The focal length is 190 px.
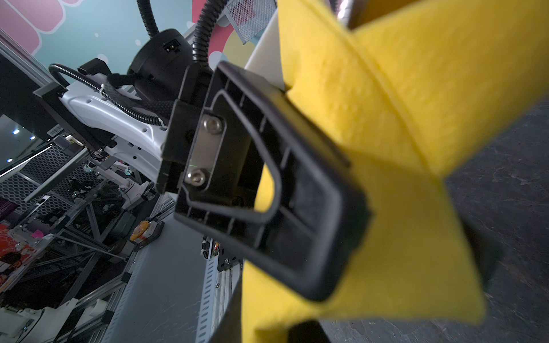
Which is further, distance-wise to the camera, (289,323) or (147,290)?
(147,290)

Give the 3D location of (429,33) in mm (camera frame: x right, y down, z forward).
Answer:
(37, -28, 44)

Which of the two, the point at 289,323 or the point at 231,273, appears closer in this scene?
the point at 289,323

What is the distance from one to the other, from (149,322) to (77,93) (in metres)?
0.52

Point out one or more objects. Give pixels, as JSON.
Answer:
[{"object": "yellow napkin", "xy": [371, 88]}]

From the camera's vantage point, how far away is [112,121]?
0.832ft

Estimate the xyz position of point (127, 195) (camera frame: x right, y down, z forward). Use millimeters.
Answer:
(-898, 184, 1211)

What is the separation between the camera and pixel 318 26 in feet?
0.17

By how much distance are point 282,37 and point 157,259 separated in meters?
0.79

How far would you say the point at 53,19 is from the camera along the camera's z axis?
0.51m

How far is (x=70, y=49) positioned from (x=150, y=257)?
65.2 cm

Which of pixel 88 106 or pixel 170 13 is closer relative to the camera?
pixel 88 106

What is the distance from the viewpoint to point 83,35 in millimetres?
530

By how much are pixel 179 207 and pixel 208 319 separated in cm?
43.4

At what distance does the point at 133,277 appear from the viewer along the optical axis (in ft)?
2.21

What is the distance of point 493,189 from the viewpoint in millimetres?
276

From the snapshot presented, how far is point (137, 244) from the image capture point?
792 mm

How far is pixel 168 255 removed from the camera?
633mm
